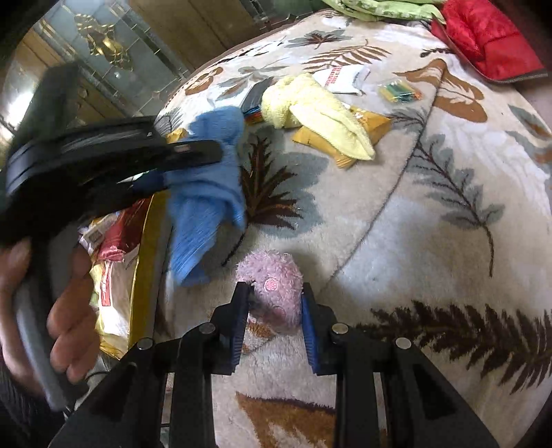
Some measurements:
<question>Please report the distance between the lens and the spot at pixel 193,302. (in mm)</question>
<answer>Somewhere near 171 mm.</answer>
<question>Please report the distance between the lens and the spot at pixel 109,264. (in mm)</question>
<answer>Somewhere near 182 mm.</answer>
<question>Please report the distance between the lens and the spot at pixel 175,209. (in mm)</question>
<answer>Somewhere near 137 mm.</answer>
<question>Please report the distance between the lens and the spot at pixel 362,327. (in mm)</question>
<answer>Somewhere near 112 mm.</answer>
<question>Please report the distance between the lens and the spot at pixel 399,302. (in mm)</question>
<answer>Somewhere near 108 mm.</answer>
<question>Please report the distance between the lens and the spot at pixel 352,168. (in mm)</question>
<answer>Somewhere near 155 mm.</answer>
